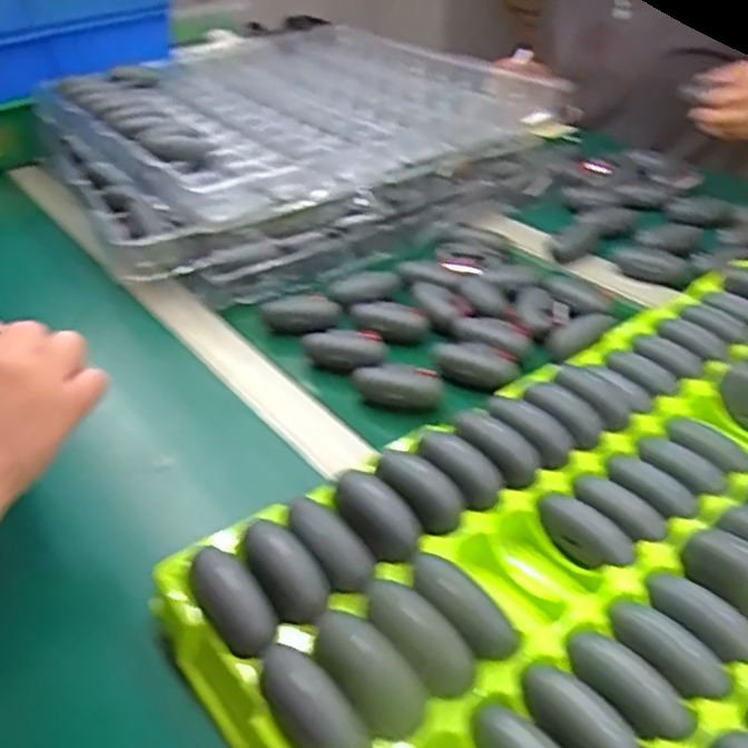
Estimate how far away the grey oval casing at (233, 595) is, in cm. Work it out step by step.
Endpoints: (198, 552), (265, 650)
Physical size ≈ 5.9 cm
Size in the image = √((265 - 198)² + (650 - 552)²) = 119 px
Focal length ≈ 770 px
Depth = focal length · physical size / size in the image = 770 · 5.9 / 119 = 38.2 cm
